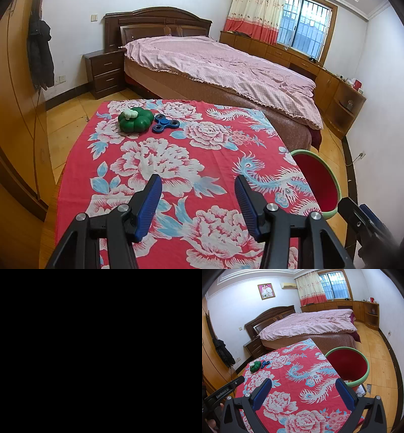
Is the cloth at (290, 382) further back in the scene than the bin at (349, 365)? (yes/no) No
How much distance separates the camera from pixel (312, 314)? About 193.2 centimetres
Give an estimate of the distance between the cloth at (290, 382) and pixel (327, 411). About 17.6 centimetres
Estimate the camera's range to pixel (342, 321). About 73.7 centimetres
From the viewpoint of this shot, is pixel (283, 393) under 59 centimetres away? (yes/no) Yes
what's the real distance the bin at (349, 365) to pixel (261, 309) About 255.8 centimetres
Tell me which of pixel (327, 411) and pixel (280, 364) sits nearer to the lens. Pixel (327, 411)
